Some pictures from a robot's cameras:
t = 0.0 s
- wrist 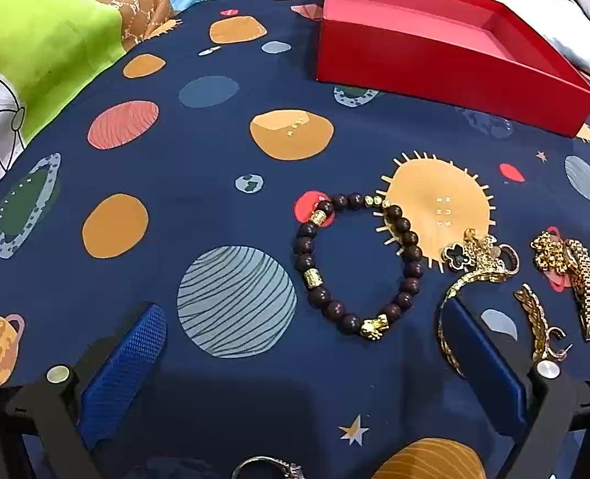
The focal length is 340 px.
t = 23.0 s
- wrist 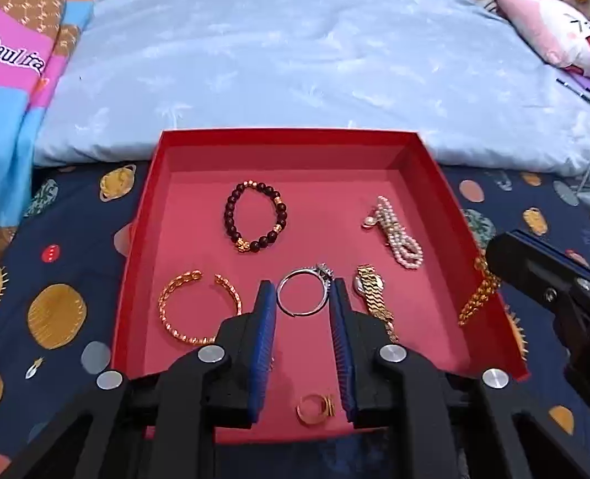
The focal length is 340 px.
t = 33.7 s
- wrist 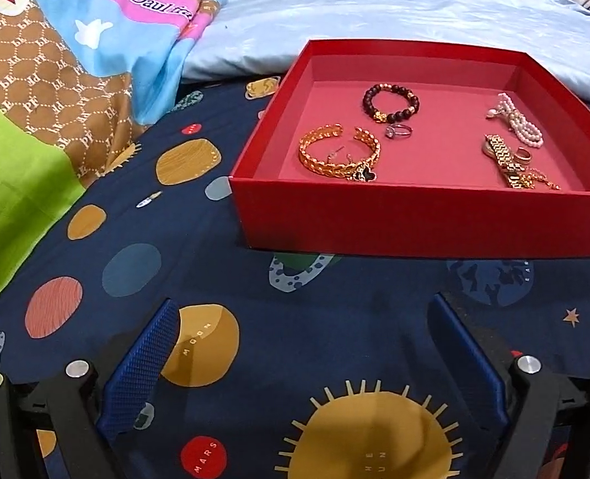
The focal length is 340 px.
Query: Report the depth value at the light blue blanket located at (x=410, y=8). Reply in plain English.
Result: Around 44.9 centimeters.
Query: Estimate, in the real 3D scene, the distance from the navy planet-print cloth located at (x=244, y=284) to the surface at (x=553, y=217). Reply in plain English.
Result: ~15.9 centimeters
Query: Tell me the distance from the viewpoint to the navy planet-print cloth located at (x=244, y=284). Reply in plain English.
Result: The depth is 17.3 centimeters.
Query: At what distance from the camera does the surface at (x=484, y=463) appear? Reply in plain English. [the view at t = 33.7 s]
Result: Depth: 9.6 centimeters.
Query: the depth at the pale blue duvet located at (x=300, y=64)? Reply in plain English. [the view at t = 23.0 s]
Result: It's about 39.2 centimeters away.
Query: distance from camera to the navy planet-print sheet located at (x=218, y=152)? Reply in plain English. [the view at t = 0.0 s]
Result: About 17.5 centimeters from the camera.
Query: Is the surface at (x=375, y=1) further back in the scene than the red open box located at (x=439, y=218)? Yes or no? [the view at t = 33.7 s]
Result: Yes.
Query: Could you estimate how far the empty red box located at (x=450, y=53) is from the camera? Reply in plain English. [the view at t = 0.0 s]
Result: Maybe 18.3 centimeters.
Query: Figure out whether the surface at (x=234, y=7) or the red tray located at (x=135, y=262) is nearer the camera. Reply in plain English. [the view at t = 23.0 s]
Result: That would be the red tray located at (x=135, y=262).
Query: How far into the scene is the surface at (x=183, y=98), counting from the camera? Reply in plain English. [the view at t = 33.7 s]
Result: 36.7 centimeters.
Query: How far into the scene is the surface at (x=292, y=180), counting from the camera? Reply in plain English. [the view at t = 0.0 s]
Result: It's roughly 16.8 centimeters from the lens.
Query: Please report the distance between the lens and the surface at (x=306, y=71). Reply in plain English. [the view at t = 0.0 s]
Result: 22.8 centimeters from the camera.
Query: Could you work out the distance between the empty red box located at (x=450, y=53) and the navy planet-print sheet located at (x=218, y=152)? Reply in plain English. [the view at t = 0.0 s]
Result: It comes to 16.3 centimeters.
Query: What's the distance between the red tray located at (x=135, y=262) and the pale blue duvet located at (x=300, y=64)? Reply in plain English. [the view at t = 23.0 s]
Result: approx 32.3 centimeters
